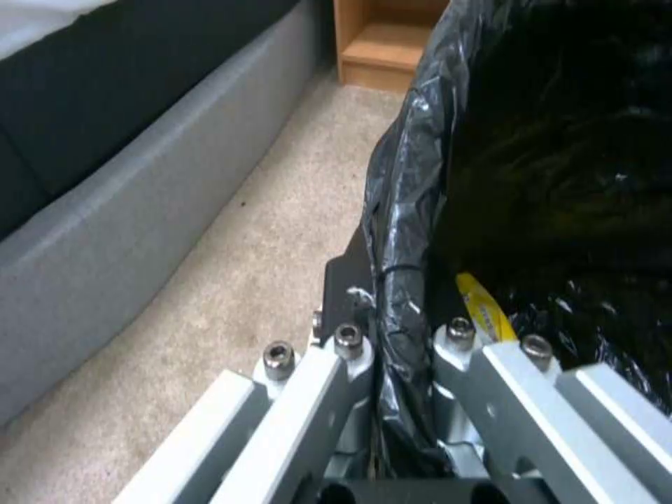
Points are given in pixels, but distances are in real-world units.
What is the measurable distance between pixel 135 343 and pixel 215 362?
0.445 feet

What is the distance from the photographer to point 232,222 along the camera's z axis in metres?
0.655

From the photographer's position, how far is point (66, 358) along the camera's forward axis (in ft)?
1.548

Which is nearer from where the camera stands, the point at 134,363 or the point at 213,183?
the point at 134,363

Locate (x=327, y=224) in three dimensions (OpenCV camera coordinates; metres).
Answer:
(-0.014, -0.043, 0.631)

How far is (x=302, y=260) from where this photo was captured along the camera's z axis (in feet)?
1.925

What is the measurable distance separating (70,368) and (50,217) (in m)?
0.175

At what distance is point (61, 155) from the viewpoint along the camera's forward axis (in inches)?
16.22

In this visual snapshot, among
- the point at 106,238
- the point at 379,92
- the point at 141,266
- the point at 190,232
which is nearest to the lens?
the point at 106,238

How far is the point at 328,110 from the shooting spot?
2.831ft

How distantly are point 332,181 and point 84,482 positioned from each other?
0.526 m

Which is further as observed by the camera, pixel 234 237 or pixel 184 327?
pixel 234 237

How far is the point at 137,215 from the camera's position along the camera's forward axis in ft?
1.617

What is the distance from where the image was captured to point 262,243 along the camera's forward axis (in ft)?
2.023

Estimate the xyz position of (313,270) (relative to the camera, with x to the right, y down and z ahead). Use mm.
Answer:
(-37, 18, 571)

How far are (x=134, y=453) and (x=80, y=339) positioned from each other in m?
0.157

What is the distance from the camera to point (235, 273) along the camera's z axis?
1.907 ft

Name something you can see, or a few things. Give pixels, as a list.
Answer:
- liner (403, 231)
